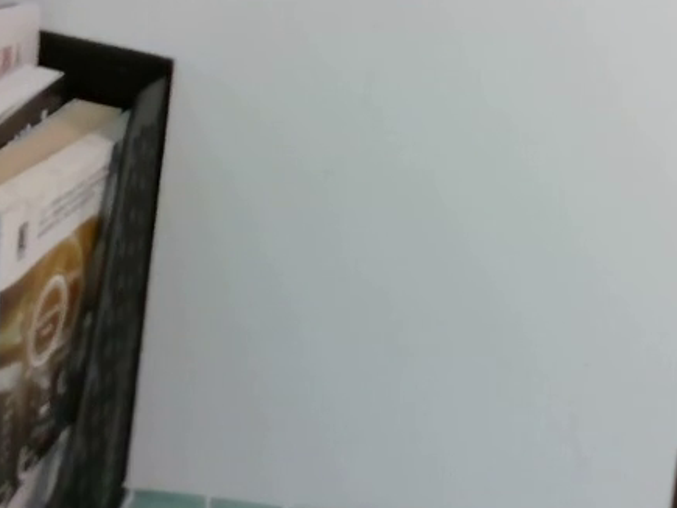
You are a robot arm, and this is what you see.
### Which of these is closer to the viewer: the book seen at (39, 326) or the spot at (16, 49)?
book seen at (39, 326)

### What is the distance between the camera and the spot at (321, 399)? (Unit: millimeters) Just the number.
558

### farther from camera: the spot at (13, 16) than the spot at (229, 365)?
No.

